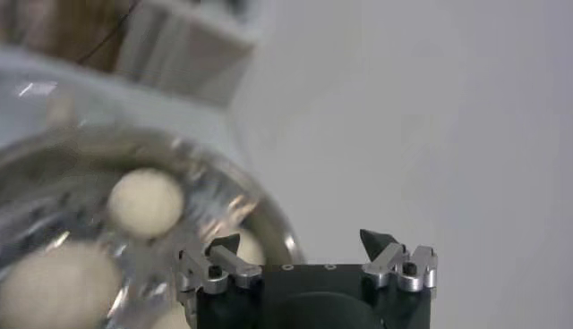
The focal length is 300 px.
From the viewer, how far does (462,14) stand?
0.416 m

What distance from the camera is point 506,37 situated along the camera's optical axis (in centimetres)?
37.3

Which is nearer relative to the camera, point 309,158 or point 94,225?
point 94,225

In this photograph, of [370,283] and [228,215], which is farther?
[228,215]

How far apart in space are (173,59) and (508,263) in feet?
3.847

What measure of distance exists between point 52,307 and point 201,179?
194 mm

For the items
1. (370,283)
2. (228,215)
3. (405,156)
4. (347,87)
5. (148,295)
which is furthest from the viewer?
(347,87)

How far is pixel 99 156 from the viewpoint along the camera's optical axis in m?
0.303

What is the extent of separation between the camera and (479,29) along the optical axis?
0.398 metres

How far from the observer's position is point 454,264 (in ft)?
1.257

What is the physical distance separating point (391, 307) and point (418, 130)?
0.364 metres

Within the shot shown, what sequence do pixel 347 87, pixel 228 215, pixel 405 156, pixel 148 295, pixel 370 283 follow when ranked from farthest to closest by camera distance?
pixel 347 87, pixel 405 156, pixel 228 215, pixel 148 295, pixel 370 283

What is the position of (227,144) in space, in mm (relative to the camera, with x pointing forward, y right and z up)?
(775, -160, 67)

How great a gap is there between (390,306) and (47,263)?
0.249 meters

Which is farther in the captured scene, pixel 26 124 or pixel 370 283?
pixel 26 124

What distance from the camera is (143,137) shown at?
12.46 inches

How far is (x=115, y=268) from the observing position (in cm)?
25.1

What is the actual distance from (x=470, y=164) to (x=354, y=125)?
205 millimetres

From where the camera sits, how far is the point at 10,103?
495 mm

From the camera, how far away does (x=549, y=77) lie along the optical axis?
336 millimetres

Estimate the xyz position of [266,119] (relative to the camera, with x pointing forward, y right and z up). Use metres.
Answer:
(0.741, -0.056, 0.127)

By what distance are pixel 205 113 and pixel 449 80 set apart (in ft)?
1.977

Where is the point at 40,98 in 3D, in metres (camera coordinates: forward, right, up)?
(0.536, -0.456, 0.131)
